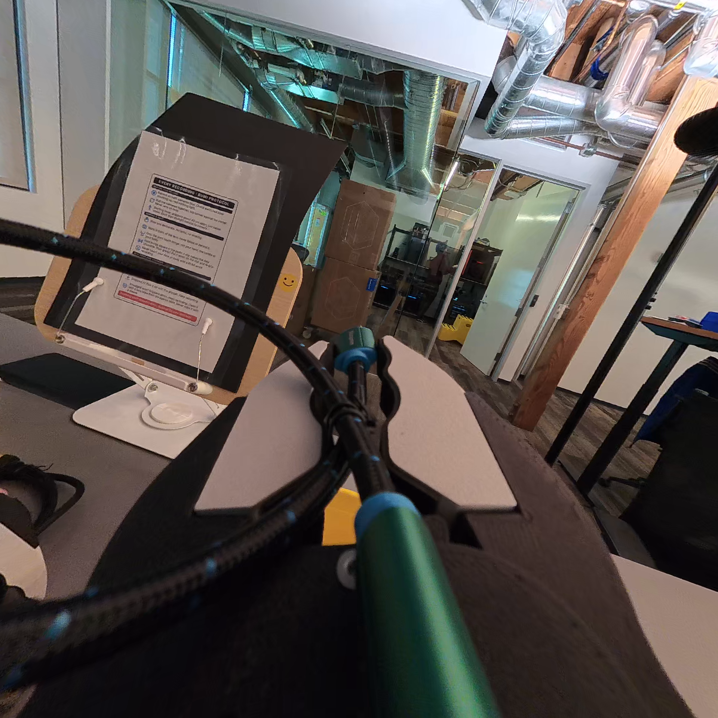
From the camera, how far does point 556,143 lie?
318.5cm

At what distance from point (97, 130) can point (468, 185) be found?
3.649m

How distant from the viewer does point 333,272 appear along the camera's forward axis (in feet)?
10.029

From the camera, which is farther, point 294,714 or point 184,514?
point 184,514

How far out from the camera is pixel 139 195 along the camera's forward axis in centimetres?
41.3

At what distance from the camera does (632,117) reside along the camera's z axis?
2201 mm

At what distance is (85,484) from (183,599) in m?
0.468

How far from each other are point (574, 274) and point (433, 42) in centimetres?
319.7

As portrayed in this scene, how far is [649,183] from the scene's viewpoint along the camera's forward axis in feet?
6.979

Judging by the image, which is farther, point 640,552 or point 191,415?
point 640,552

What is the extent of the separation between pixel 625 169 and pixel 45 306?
4.734m

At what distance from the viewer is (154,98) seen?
327.6 cm

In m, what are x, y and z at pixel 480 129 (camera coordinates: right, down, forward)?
(1.277, -2.415, 3.171)

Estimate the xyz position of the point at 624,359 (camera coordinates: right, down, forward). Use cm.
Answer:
(375.6, 0.8, 425.8)

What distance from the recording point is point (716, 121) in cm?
114.7

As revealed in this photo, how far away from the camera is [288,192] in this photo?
42.4cm

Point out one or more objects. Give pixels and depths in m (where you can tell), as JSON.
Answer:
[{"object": "green plug", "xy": [354, 344], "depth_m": 0.122}, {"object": "document stand", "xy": [206, 142]}, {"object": "black braided hdmi cable", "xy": [361, 435]}]

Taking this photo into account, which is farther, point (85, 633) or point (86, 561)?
point (86, 561)
